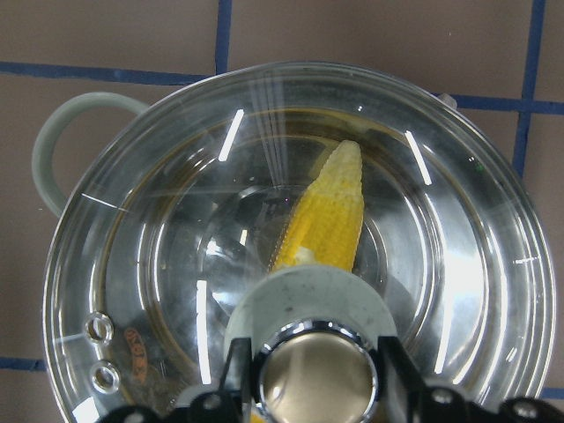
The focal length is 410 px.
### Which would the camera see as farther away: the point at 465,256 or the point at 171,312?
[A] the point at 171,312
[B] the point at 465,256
[A]

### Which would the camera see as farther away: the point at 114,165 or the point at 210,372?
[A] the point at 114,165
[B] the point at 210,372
[B]

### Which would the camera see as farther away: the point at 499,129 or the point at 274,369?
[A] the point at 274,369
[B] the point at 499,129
[B]

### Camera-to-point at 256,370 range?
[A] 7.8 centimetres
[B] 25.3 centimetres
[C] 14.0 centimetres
[C]

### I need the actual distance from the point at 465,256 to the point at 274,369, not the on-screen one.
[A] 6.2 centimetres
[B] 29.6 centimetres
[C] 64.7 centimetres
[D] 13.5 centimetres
[D]

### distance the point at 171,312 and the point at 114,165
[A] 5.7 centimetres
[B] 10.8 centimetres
[B]

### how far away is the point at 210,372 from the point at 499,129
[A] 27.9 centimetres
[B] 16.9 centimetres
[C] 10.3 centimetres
[A]

